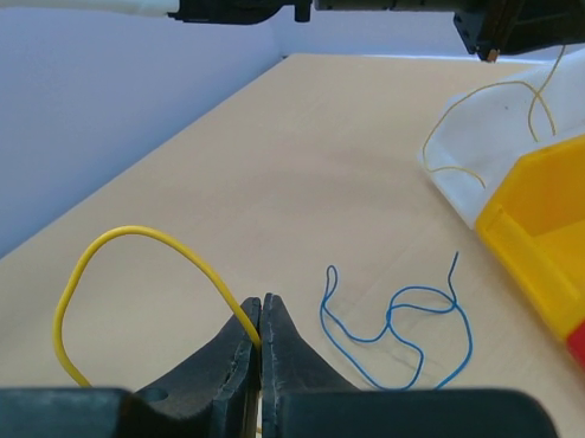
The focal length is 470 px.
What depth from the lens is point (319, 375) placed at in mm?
83

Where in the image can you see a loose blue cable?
(389, 319)

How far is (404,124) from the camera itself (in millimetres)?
592

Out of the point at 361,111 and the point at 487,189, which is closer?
the point at 487,189

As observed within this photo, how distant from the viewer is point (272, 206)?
54.5cm

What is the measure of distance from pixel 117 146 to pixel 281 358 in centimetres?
77.5

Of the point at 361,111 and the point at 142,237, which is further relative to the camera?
the point at 361,111

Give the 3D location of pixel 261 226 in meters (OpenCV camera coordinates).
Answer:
(-0.035, 0.009, 0.521)

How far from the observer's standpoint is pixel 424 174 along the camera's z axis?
502 millimetres

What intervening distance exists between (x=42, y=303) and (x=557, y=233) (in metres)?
0.542

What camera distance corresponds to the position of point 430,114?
0.591m

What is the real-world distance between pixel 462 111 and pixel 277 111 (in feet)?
1.166

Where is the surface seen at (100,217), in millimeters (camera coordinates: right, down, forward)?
(-275, -2, 661)

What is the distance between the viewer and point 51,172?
0.731 metres

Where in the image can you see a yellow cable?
(134, 231)

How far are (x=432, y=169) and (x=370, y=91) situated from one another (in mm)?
284

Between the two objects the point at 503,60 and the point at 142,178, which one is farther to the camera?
the point at 142,178

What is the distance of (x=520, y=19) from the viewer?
329 mm

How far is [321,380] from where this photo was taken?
80 mm
